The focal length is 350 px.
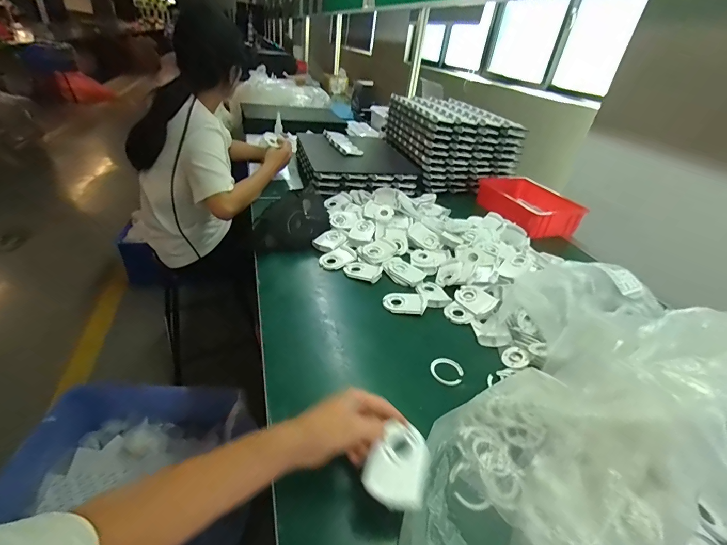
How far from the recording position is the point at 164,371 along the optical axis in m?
1.876

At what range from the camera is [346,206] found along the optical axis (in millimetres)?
1029

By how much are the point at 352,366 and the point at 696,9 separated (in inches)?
51.03

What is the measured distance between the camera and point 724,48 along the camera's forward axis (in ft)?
3.017

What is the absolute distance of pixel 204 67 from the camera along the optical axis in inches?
41.22

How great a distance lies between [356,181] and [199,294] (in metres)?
1.144

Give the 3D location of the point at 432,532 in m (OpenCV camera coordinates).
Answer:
(0.072, 0.269, 0.365)

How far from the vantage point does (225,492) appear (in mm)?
349

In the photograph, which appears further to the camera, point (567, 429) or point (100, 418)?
point (100, 418)

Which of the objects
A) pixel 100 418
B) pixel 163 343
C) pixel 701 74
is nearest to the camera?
pixel 701 74

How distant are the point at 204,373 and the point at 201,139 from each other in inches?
52.94

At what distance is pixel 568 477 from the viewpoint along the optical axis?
0.407 metres

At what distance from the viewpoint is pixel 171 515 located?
329 millimetres

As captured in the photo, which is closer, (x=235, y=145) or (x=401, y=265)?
(x=401, y=265)

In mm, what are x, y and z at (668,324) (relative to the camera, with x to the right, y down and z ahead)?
(410, 70, 474)

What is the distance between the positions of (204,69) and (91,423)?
3.769 feet

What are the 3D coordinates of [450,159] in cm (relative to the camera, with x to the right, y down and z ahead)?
(31.1, -40.3, 126.1)

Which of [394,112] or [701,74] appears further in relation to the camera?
[394,112]

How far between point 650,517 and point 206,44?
1.310m

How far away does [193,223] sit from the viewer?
116.4 cm

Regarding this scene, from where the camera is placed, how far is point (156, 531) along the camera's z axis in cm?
32.4

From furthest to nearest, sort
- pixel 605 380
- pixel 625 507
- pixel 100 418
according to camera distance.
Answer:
pixel 100 418
pixel 605 380
pixel 625 507

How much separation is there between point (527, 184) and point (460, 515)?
1.190m
